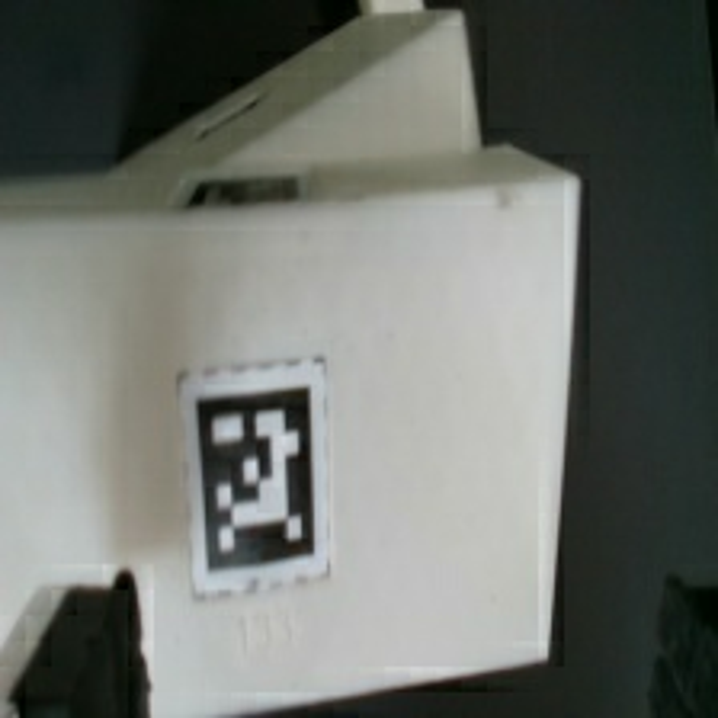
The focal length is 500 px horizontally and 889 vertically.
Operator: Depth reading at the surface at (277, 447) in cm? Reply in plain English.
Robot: It's 9 centimetres away.
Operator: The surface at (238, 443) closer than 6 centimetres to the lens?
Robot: nope
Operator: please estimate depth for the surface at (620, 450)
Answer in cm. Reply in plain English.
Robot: The depth is 31 centimetres.
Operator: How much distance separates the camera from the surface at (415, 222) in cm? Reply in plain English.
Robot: That's 9 centimetres.
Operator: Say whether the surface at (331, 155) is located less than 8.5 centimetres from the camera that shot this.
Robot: nope
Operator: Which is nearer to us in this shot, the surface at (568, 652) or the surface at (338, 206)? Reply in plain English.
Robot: That's the surface at (338, 206).
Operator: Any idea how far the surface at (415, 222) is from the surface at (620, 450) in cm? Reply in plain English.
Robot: It comes to 27 centimetres.
